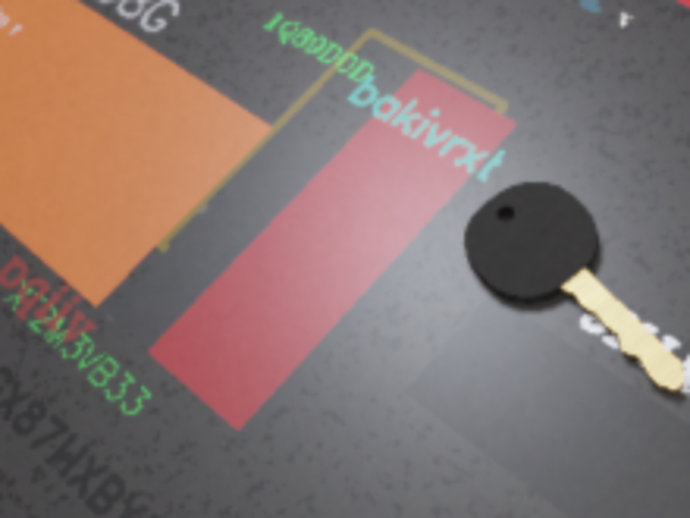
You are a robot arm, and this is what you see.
Can you tell if the spot at pixel x=647, y=98 is more than 10 centimeters away from the camera? (Y/N)
Y

What's the camera depth reading for the key at x=556, y=265 in centimeters? Tell me briefly.
Roughly 23.5 centimeters from the viewpoint.

Would the spot at pixel x=239, y=237 be more than 10 centimeters from the camera in this shot? (Y/N)
Y

Is the spot at pixel x=186, y=328 or the spot at pixel x=4, y=14 the nearer one? Answer in a sentence.
The spot at pixel x=186, y=328 is nearer.

